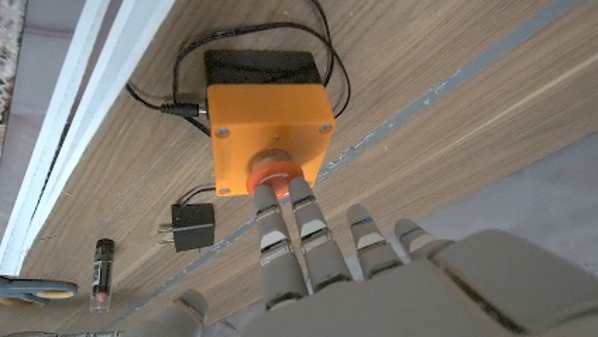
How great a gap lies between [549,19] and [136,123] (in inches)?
13.13

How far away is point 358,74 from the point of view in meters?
0.262

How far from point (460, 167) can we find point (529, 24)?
0.187 m

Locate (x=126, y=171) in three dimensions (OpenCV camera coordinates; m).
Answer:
(-0.157, 0.003, 0.285)

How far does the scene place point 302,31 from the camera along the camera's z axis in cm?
22.2

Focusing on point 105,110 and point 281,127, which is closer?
point 281,127

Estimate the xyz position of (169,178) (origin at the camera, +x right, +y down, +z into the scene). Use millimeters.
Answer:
(-126, 10, 306)

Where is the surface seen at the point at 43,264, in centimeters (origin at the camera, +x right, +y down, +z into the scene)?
(-31.8, 11.0, 37.6)

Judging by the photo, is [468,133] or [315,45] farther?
[468,133]

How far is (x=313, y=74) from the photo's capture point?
227 millimetres

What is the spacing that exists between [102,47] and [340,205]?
31.9 cm

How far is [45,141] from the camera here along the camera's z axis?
0.690 ft

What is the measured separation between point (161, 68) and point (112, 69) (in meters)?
0.040

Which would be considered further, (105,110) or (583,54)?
(583,54)

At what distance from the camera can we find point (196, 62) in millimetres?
220

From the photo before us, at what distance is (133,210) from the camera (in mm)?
332

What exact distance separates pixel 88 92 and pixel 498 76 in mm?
330

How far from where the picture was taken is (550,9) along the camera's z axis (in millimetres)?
256

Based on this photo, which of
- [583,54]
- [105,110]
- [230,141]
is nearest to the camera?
[230,141]

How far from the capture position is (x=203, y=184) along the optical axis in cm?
32.3

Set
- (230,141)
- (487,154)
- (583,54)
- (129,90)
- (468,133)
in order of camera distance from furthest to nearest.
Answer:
1. (487,154)
2. (468,133)
3. (583,54)
4. (129,90)
5. (230,141)

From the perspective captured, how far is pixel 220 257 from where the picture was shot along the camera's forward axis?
1.554ft

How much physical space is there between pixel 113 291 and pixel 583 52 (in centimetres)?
65.0
